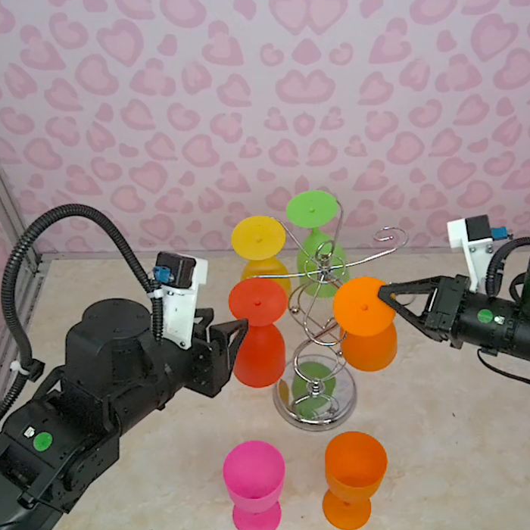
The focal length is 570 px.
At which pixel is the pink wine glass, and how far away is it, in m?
(254, 471), 0.827 m
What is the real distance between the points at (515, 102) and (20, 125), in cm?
88.5
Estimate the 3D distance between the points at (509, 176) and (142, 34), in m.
0.733
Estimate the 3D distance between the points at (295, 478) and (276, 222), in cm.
41.3
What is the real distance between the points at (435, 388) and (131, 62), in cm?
77.0
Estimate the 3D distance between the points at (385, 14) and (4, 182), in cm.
76.4
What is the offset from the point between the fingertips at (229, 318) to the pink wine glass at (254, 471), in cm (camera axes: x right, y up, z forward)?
2.4, -22.8, 16.3
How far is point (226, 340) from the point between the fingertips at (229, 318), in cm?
8.3
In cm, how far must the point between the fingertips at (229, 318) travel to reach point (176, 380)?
13.1
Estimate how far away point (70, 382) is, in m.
0.477
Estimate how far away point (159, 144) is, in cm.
105.6
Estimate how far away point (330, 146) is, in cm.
107.1
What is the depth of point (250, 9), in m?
0.889
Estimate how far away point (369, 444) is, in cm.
77.3
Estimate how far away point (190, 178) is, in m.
1.117
